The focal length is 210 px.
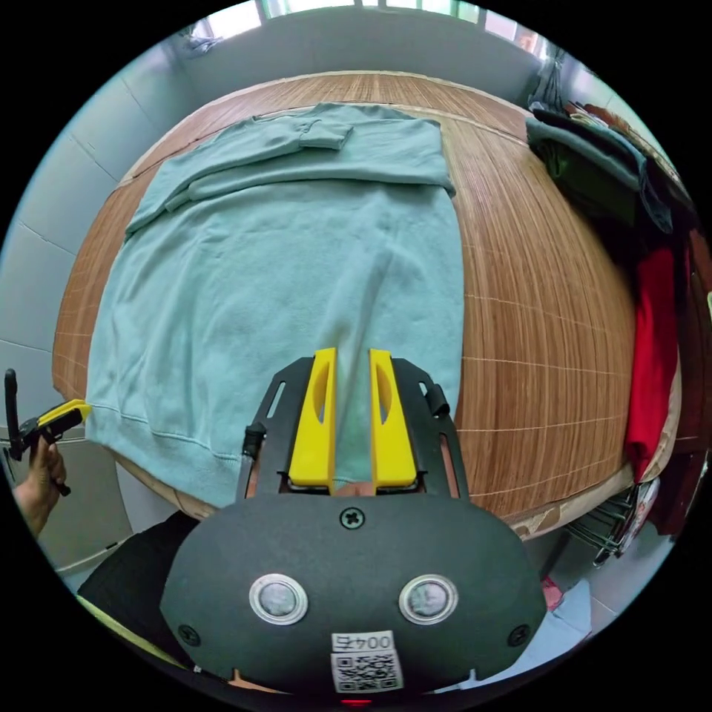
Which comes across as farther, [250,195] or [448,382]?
[250,195]

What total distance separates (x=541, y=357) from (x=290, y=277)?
0.931 ft

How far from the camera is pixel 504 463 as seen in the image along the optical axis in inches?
6.45

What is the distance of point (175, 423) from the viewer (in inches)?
6.12

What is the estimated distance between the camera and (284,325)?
0.182 metres

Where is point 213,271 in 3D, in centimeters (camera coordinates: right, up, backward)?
(-16.3, 10.4, -19.0)

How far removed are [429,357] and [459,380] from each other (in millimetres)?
34

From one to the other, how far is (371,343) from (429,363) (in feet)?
0.173

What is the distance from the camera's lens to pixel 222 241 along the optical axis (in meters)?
0.194

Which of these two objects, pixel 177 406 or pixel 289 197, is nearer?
pixel 177 406

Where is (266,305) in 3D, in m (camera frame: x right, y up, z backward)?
(-0.087, 0.055, -0.185)

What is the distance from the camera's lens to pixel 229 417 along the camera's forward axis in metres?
0.162

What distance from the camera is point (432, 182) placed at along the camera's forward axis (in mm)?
184

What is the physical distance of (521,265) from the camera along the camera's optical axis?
191 millimetres

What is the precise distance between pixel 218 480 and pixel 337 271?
0.232 meters

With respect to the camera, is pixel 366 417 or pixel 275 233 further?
pixel 275 233

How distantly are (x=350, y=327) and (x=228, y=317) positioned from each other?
126mm

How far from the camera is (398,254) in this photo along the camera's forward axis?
7.49 inches

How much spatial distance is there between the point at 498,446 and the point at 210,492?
0.289 m

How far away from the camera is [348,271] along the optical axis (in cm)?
18.7

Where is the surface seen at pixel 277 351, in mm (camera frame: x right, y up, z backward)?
(-71, 9, -177)
